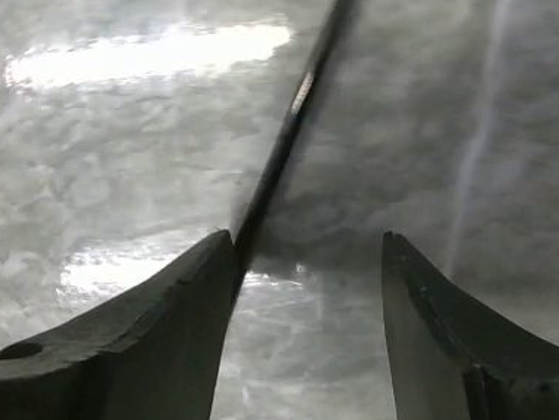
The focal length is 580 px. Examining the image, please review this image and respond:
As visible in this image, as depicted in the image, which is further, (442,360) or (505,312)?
(505,312)

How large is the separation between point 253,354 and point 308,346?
16mm

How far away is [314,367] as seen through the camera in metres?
0.169

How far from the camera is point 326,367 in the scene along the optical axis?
168 millimetres

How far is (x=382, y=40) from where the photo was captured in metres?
0.133

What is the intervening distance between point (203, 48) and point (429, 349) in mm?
95

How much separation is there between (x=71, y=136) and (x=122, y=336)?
89 mm

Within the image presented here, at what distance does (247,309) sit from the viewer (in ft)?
0.545

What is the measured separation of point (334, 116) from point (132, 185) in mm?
58

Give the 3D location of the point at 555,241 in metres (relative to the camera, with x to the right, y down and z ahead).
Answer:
(0.069, 0.008, 0.142)

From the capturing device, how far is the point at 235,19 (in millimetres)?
139

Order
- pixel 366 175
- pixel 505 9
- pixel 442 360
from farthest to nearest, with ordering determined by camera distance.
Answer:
pixel 366 175 > pixel 505 9 > pixel 442 360

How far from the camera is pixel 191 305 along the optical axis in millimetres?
110

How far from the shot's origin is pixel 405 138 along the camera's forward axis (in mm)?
140

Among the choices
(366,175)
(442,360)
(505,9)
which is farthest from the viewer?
(366,175)

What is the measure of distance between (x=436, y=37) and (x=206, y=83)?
57 millimetres

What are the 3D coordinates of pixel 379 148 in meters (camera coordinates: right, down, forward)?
(0.025, -0.015, 0.143)

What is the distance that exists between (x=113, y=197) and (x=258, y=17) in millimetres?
63

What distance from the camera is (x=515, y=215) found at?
142mm

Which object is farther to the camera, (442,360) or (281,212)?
(281,212)

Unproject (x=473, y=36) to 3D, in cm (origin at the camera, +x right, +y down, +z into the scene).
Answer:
(4.5, -4.0, 12.9)

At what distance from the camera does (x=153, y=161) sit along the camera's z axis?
6.14 inches

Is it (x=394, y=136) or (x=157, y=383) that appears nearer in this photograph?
(x=157, y=383)
